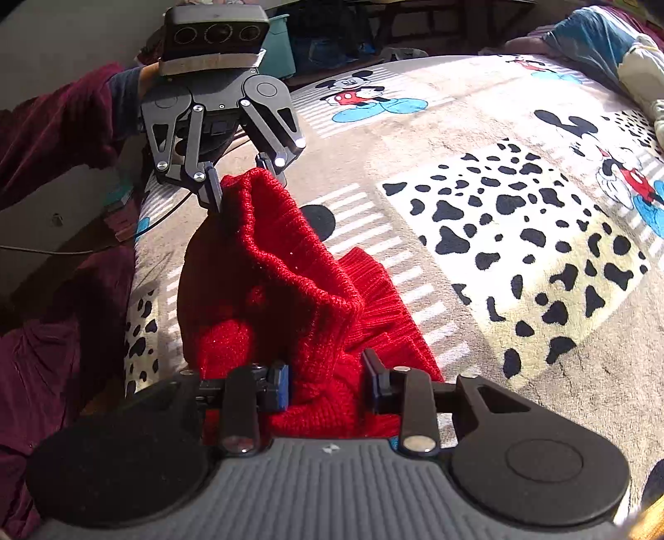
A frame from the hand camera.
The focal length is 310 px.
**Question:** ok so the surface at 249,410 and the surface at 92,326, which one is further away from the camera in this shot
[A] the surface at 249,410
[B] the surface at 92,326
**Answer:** B

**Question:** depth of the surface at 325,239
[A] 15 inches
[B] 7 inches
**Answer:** A

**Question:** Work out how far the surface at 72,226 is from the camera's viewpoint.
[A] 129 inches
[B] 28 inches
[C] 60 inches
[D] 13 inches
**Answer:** C

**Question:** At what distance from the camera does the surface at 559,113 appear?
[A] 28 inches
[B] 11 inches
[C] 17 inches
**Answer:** C

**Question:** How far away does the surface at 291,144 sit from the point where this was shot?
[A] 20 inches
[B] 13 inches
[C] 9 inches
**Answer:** C

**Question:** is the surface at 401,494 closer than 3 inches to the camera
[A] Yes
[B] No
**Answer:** A

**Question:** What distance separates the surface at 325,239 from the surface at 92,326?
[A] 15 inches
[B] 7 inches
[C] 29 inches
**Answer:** A

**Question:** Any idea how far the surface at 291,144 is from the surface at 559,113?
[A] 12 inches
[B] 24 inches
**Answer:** B

